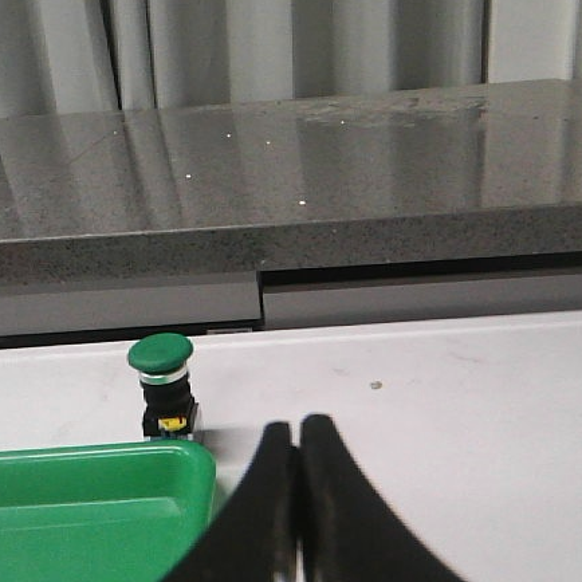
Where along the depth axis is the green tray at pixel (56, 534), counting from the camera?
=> 37.0cm.
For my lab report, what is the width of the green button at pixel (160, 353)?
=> 3.7cm.
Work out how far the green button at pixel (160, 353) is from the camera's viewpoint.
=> 38.7cm.
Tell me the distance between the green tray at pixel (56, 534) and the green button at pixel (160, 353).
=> 11.3cm.
